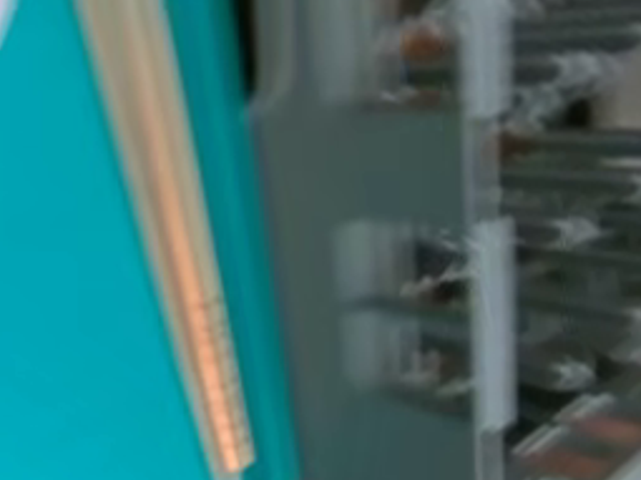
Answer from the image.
**For point <214, 56> and point <21, 8>, how much farther from the camera is the first? (Unit: inches)**
1.5 inches

**Find the depth of point <6, 317>. (Unit: inches)**
9.3 inches

**Looking at this photo, is point <493, 6> or point <66, 408> farther from where the picture was taken?**
point <66, 408>

**Could you estimate how far point <152, 375> is from the camera? (Unit: inches)**
11.1 inches

**what depth is point <232, 423> at
(Unit: inches)**
12.0 inches

